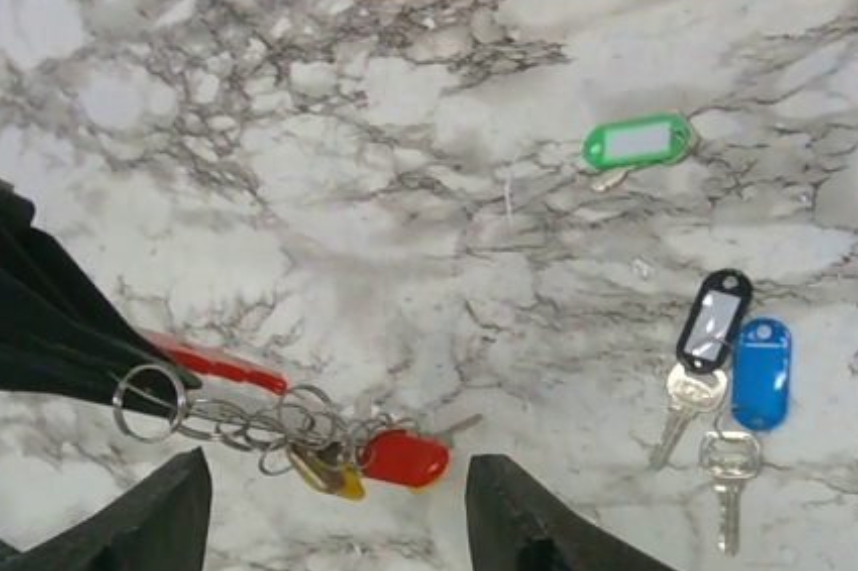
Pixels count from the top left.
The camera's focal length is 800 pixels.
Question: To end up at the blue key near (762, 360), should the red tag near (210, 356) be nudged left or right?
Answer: right

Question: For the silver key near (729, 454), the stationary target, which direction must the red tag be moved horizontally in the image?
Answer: right

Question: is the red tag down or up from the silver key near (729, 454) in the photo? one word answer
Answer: up

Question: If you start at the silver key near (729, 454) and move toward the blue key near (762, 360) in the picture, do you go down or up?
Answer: up

